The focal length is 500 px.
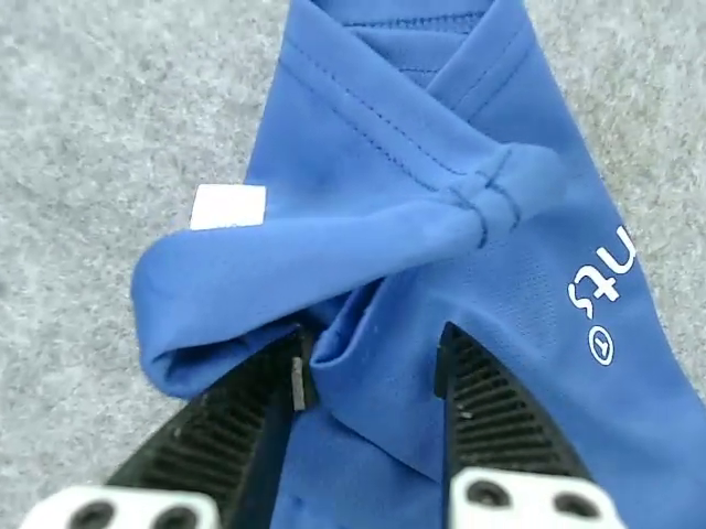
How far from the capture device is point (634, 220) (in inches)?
6.81

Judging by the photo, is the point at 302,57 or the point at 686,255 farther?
the point at 686,255

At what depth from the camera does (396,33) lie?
0.149 meters

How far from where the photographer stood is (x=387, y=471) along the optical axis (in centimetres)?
14.7

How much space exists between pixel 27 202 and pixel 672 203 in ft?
0.670

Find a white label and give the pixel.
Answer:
[228, 207]

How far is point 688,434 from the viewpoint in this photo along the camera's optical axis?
161mm

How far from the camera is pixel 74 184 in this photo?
0.140 m

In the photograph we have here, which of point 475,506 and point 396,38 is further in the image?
point 396,38

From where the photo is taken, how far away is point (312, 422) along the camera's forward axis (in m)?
0.142

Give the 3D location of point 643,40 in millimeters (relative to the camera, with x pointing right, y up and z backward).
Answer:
(99, 72, -165)

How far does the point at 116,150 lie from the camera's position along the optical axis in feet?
0.461

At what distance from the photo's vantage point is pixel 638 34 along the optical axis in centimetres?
16.4

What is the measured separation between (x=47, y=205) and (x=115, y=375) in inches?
2.03

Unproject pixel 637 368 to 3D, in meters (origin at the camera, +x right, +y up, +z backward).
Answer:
(0.095, -0.035, -0.163)

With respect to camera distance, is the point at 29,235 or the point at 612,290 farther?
the point at 612,290

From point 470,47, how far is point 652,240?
9.3cm

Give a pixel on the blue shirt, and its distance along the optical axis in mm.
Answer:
(442, 165), 136 mm

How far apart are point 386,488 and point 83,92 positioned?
0.141 meters
